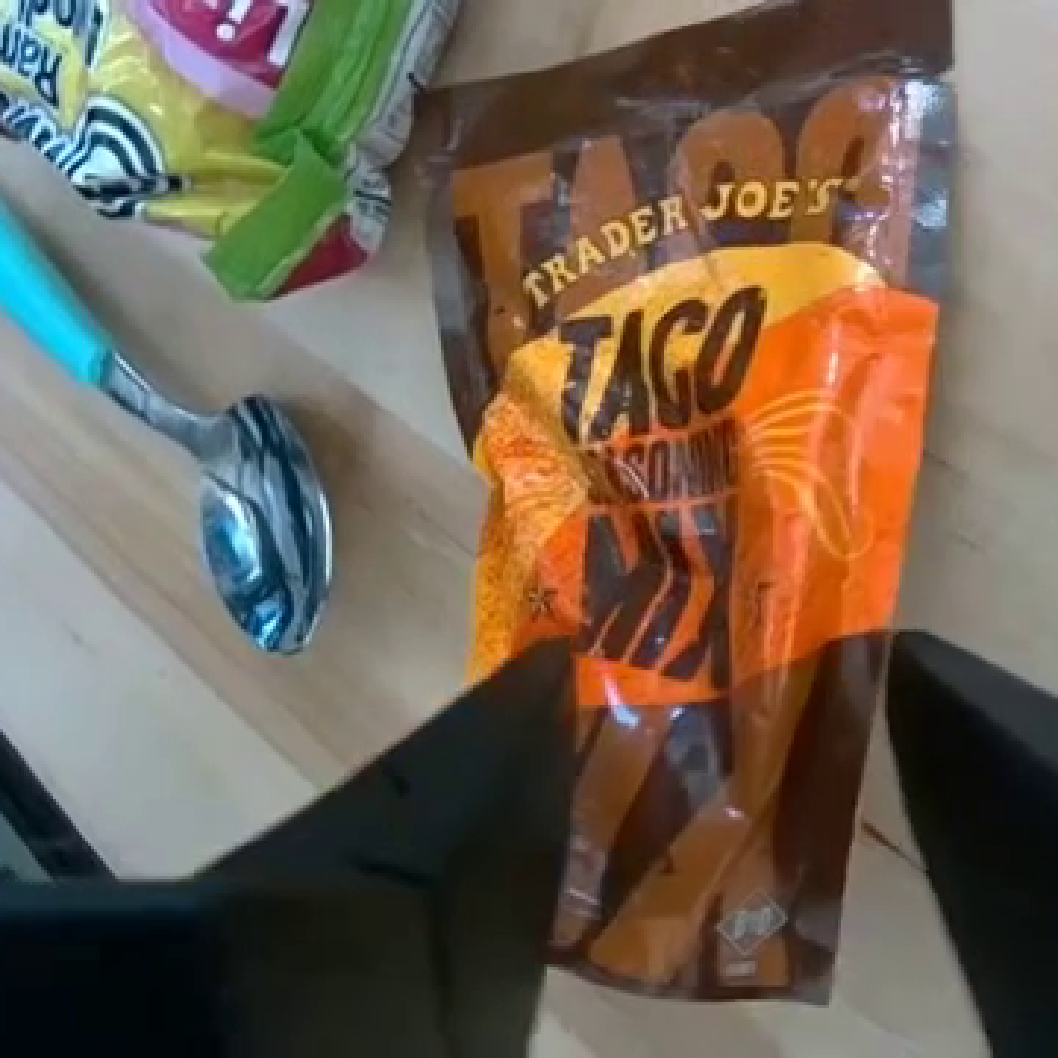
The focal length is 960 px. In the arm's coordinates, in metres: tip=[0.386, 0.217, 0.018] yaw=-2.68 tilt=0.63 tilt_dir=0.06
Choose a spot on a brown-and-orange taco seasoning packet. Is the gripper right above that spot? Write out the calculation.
Brown-and-orange taco seasoning packet: at (695, 504)
Where the gripper would land: (753, 688)
Offset right in the image ≈ -0.005 m
Offset up in the image ≈ 0.021 m
Image right, in the arm's axes = (cos(yaw), sin(yaw)) = (cos(-2.68), sin(-2.68)) = (-0.895, -0.445)
Image up, in the arm's axes = (-sin(yaw), cos(yaw)) = (0.445, -0.895)
Move = offset right * image right + offset up * image up = -0.005 * (-0.895, -0.445) + 0.021 * (0.445, -0.895) = (0.014, -0.017) m
New position = tip + move = (0.386, 0.217) + (0.014, -0.017) = (0.400, 0.200) m
Distance to move = sqrt(0.014^2 + (-0.017)^2) = 0.022 m
Lined up (within 0.02 m)? 0.022 >= 0.02, so no
